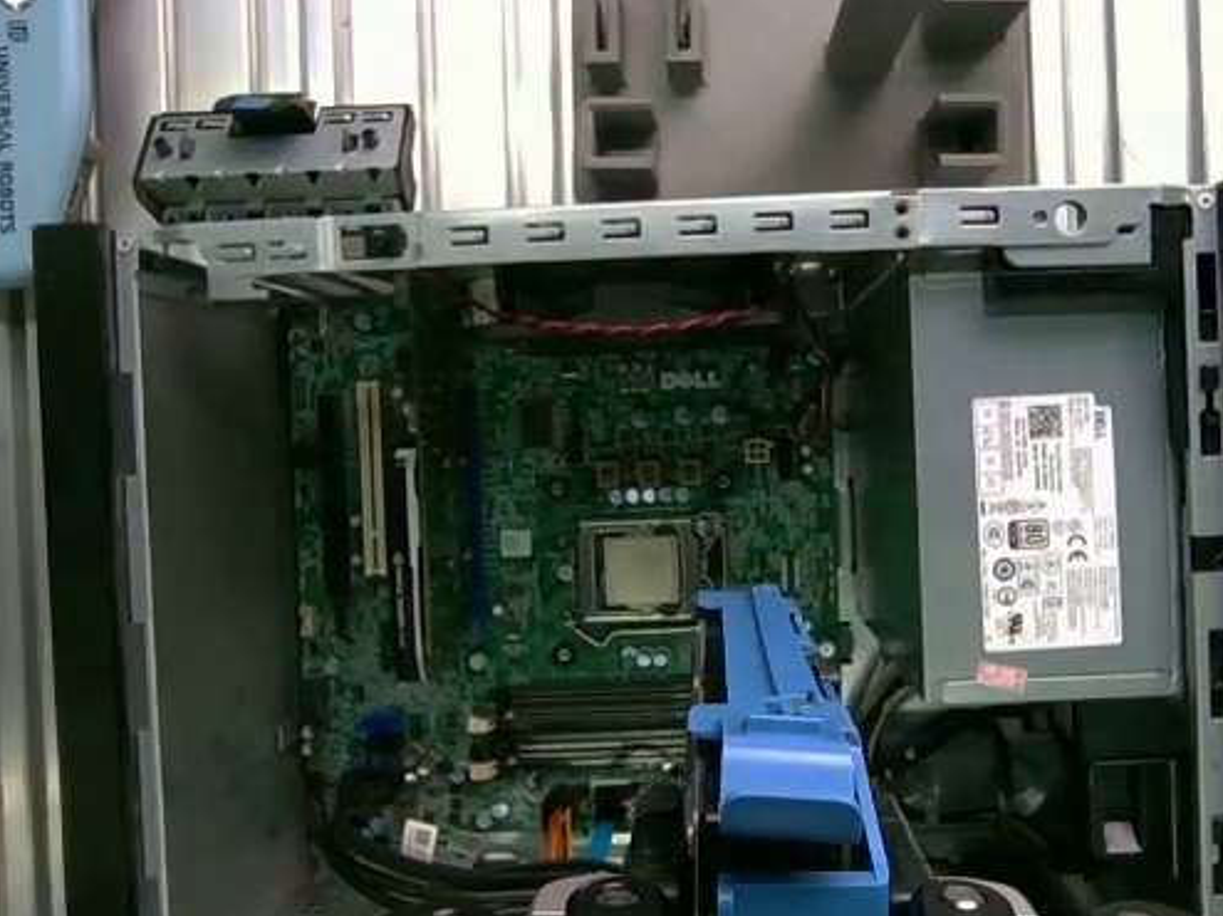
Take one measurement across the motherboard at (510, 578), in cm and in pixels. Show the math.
True size ≈ 24.1 cm
Endpoints: (299, 586), (836, 566)
Size in pixels = sqrt((836 - 299)^2 + (586 - 566)^2) = 537 px
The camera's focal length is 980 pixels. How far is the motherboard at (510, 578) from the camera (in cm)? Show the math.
Distance from the camera = focal length * true size / size in pixels = 980 * 24.1 / 537 = 44.0 cm
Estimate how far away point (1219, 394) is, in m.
0.288
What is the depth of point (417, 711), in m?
0.439
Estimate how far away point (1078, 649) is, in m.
0.298
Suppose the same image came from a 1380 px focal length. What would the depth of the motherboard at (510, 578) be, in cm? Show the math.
Distance from the camera = focal length * true size / size in pixels = 1380 * 24.1 / 537 = 61.9 cm
